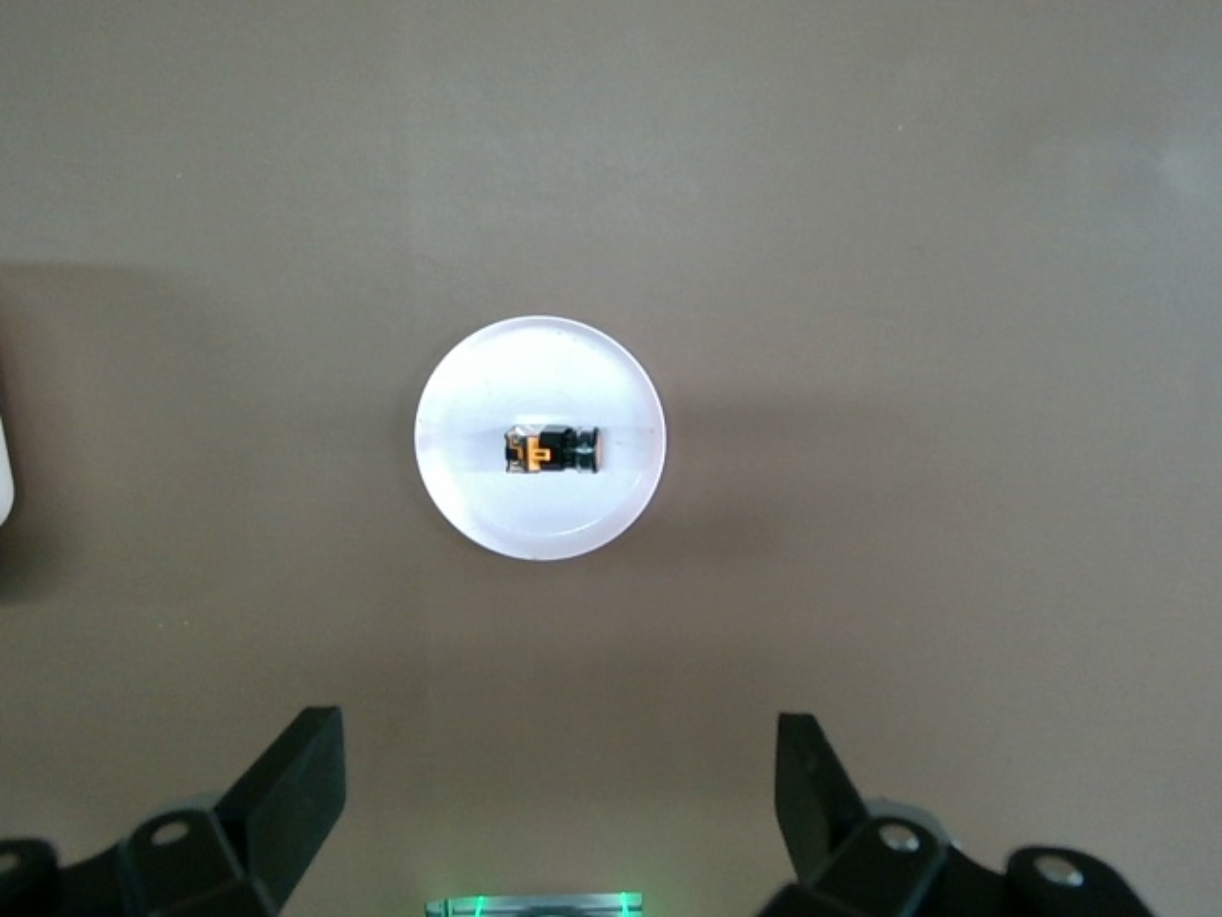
Can you estimate how wide the plate at (531, 367) actually is?
1: 3 inches 2: 4 inches 3: 2 inches 4: 7 inches
Answer: 4
distance camera the plate at (531, 367)
1: 22 inches 2: 10 inches
Answer: 1
